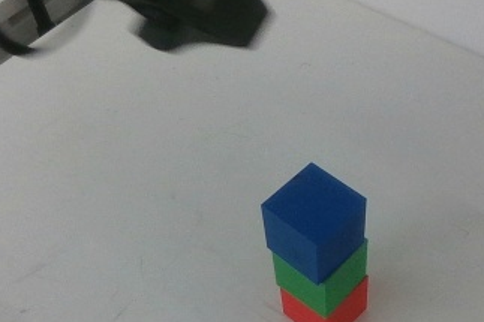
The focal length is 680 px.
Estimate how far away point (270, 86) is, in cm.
72.7
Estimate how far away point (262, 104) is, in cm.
71.1
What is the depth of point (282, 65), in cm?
74.5
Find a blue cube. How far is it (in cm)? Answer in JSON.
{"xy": [315, 211], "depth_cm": 43.8}
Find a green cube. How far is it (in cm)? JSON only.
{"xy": [321, 295], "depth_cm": 48.1}
